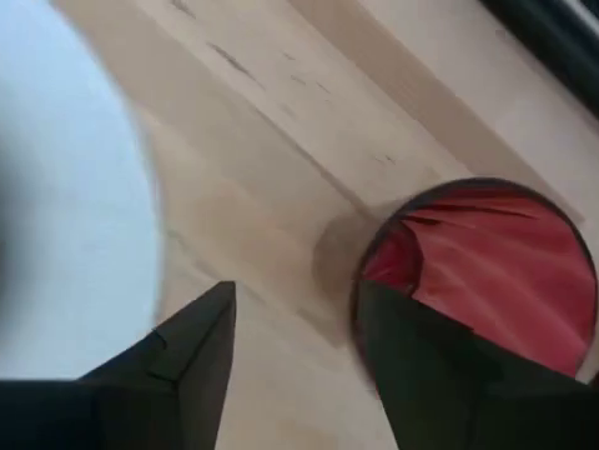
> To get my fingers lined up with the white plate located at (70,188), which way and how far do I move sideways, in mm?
Left 116 millimetres
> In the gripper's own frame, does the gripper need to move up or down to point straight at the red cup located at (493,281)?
Down
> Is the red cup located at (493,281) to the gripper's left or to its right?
Right
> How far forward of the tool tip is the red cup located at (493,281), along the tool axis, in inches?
5.2 inches
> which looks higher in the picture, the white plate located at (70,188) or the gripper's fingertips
The white plate located at (70,188)
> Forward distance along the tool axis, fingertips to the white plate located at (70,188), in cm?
12.4 centimetres
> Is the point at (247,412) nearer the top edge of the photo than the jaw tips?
No
